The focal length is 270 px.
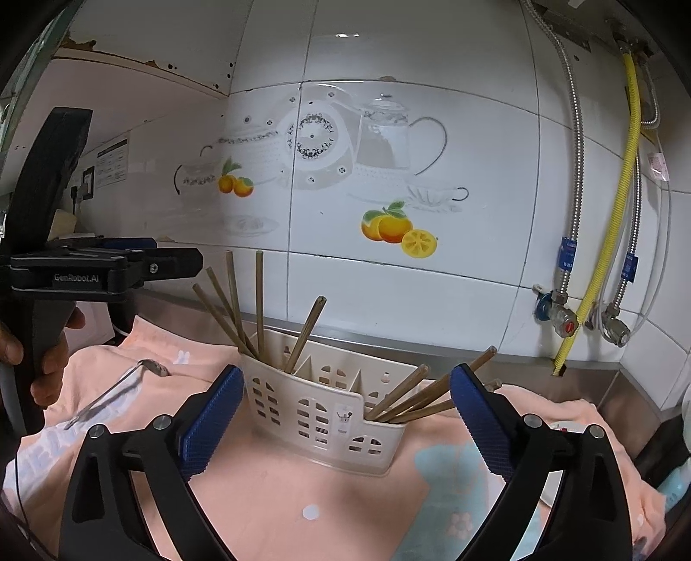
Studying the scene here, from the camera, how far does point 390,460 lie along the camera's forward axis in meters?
0.27

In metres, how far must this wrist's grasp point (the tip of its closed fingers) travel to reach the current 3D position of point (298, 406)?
0.16

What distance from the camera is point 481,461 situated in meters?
0.28

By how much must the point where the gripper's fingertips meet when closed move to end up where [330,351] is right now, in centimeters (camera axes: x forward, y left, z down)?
(16.9, 1.7, 2.9)

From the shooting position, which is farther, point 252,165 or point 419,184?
point 252,165

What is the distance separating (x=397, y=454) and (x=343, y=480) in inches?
3.36

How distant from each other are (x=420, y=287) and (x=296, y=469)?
0.941 feet

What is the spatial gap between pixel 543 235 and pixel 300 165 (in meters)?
0.34

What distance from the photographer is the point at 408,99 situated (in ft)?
0.86

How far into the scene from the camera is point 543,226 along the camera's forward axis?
277mm

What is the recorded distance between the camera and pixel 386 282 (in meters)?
0.35

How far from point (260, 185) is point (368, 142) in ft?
0.53

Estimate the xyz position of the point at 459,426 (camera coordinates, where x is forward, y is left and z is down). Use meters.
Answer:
(0.350, -0.180, 0.207)

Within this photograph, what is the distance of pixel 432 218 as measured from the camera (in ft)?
1.02

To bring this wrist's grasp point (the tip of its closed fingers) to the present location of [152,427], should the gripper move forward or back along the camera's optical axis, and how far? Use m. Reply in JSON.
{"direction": "back", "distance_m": 0.069}

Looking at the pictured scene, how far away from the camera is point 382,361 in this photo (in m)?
0.28

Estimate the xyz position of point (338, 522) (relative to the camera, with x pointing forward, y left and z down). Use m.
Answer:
(0.209, 0.007, 0.248)

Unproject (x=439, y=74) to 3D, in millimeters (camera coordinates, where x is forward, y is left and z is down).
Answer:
(240, -122, -284)

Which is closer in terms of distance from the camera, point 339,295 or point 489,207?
point 489,207

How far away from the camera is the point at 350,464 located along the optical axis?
272 mm

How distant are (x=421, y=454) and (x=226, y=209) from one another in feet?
1.49

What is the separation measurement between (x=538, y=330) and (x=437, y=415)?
207 mm

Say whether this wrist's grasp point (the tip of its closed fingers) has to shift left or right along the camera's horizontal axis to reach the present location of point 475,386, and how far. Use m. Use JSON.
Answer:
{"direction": "right", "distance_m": 0.050}

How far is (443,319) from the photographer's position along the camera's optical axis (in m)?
0.35

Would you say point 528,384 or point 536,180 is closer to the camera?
point 536,180
